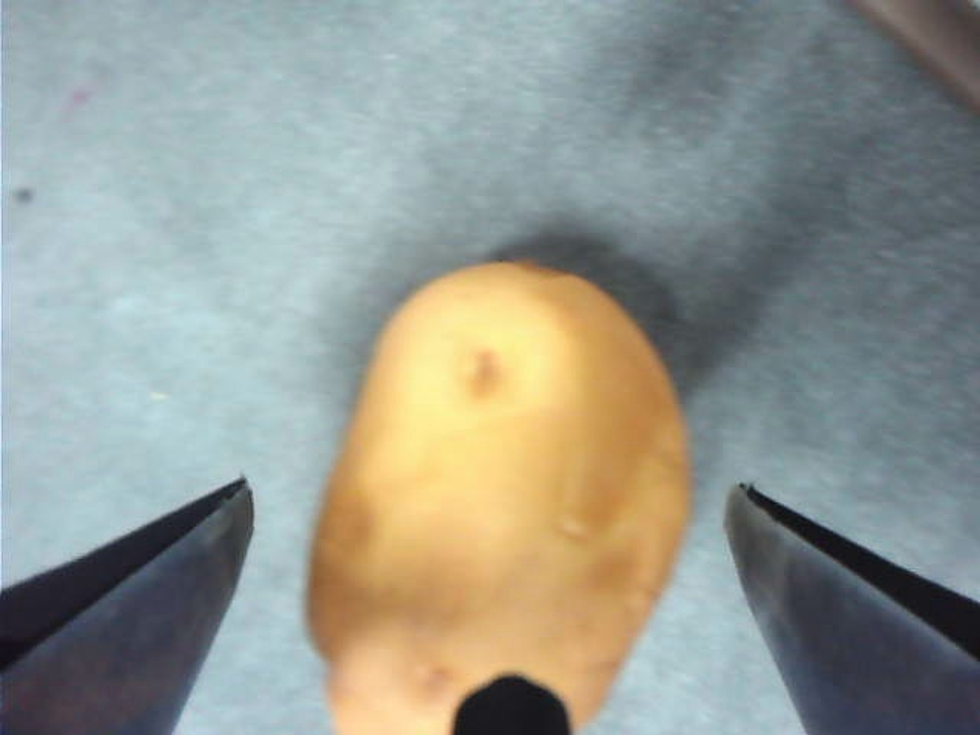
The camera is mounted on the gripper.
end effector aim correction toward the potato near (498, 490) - 0.1 centimeters to the left and 2.0 centimeters up
